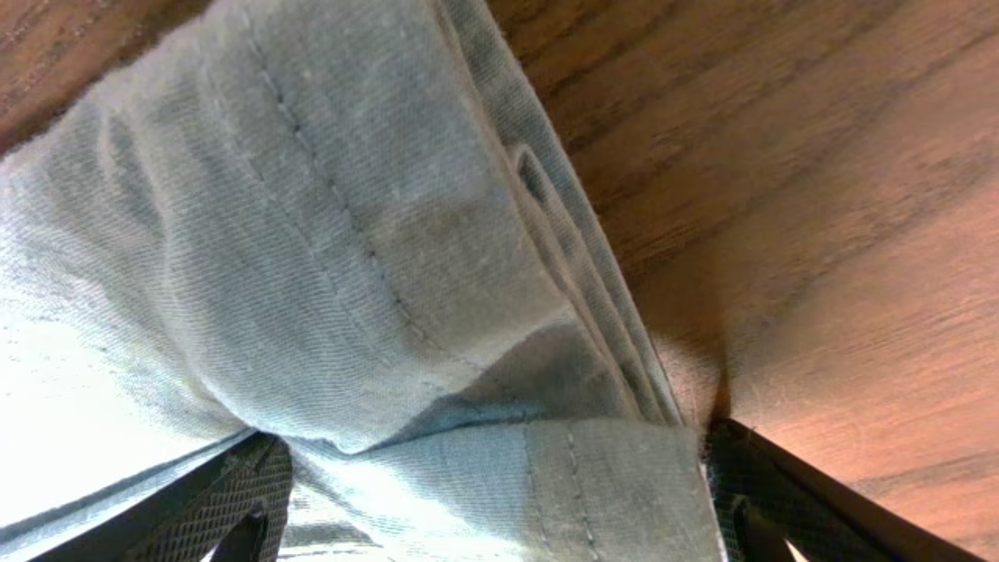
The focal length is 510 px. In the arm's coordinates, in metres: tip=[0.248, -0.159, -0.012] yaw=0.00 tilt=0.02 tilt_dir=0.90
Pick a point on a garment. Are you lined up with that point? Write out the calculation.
Garment: pixel (306, 259)
Spot straight below the gripper: (493, 464)
Gap right in the image ≈ -0.026 m
Gap up in the image ≈ 0.044 m
Image right, in the arm's axes = (cos(yaw), sin(yaw)) = (cos(0.00), sin(0.00)) = (1.000, 0.000)
Image up, in the arm's axes = (-sin(yaw), cos(yaw)) = (0.000, 1.000)
Move = gap right × image right + gap up × image up = -0.026 × (1.000, 0.000) + 0.044 × (0.000, 1.000) = (-0.026, 0.044) m
Goal = tip + move = (0.248, -0.159) + (-0.026, 0.044) = (0.222, -0.115) m
Distance to move = √((-0.026)² + 0.044²) = 0.051 m
Lined up (within 0.02 m)? 0.051 ≥ 0.02, so no
